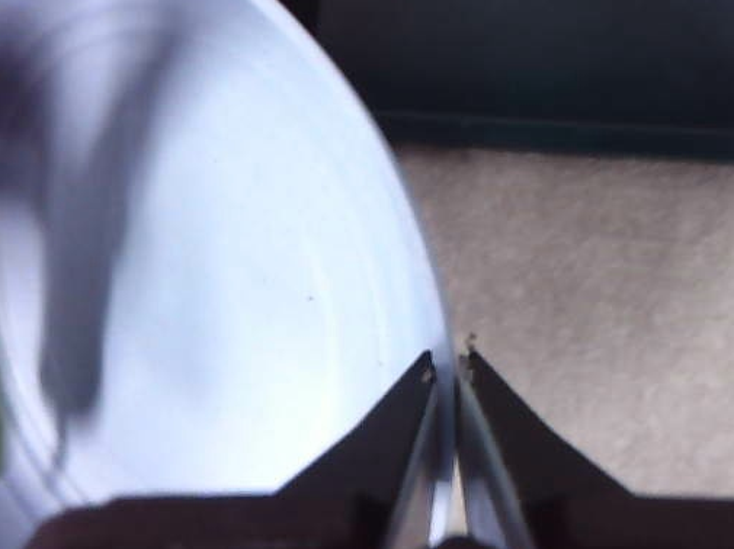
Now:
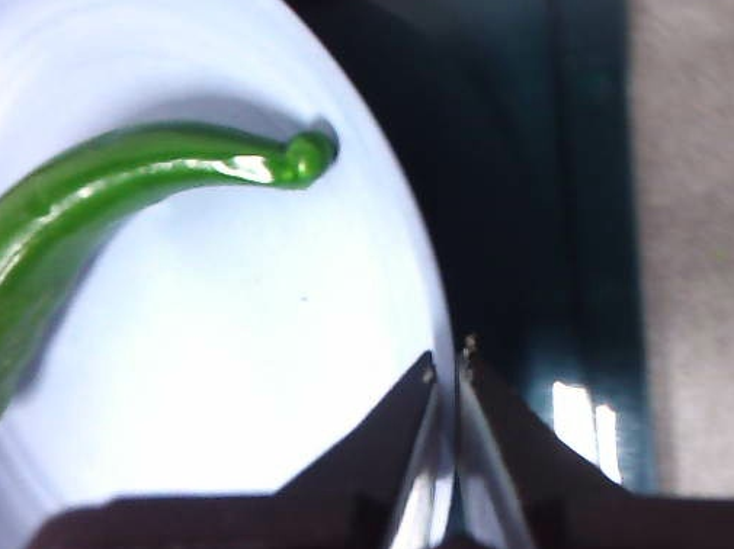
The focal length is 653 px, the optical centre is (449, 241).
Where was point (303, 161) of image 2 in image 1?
out of view
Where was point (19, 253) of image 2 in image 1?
out of view
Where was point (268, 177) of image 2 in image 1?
out of view
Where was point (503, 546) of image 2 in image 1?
on the gripper
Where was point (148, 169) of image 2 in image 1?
out of view
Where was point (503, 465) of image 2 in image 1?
on the gripper
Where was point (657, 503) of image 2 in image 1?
on the gripper
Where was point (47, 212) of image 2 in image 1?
out of view
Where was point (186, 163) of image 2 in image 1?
out of view
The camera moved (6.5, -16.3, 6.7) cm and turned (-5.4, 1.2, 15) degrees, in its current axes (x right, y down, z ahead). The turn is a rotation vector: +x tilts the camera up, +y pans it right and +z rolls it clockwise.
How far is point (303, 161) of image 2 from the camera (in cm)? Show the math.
In image 1: out of view, so can't triangulate
Estimated depth ~ 14.0 cm
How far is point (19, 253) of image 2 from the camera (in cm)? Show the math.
In image 1: out of view, so can't triangulate
Estimated depth ~ 15.8 cm
